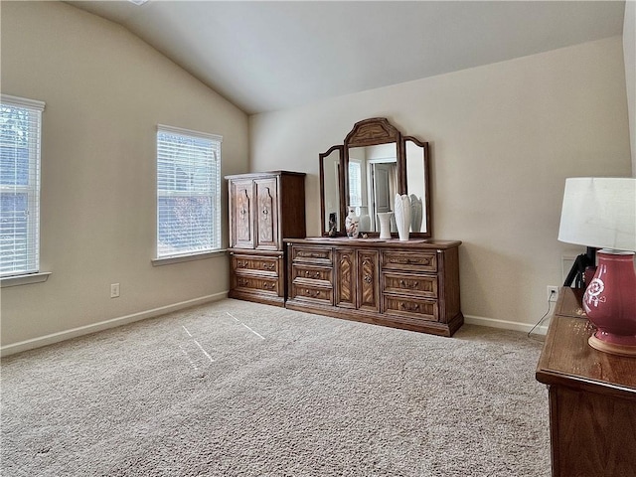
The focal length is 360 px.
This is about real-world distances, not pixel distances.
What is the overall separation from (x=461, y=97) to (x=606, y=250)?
2.54 meters

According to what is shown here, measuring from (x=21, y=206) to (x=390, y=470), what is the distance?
10.9ft

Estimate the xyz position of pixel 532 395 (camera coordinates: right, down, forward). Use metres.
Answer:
(1.23, 0.90, 2.06)

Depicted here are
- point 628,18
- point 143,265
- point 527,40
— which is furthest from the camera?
point 143,265

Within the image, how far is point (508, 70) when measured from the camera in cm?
318

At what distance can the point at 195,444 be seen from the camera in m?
1.68

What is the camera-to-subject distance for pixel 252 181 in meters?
4.36

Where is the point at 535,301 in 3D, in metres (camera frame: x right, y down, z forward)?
(1.90, 0.55, 3.14)

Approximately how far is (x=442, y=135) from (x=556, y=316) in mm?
2404

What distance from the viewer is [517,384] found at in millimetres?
2197

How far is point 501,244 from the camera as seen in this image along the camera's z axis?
3.27 m

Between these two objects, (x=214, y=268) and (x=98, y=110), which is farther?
(x=214, y=268)

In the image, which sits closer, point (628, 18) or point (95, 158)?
point (628, 18)

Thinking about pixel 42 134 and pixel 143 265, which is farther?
pixel 143 265

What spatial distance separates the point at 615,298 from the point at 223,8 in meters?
3.52

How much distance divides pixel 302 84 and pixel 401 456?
3698mm

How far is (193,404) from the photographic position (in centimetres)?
204

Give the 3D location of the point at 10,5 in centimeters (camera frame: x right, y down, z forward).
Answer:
(-245, -185, 286)

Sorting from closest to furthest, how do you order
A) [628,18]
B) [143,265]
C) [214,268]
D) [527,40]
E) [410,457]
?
[410,457], [628,18], [527,40], [143,265], [214,268]

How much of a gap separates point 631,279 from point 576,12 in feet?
8.18

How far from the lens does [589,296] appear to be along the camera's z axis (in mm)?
1192

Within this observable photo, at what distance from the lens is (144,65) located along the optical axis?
3.79 metres

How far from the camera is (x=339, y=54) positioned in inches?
136
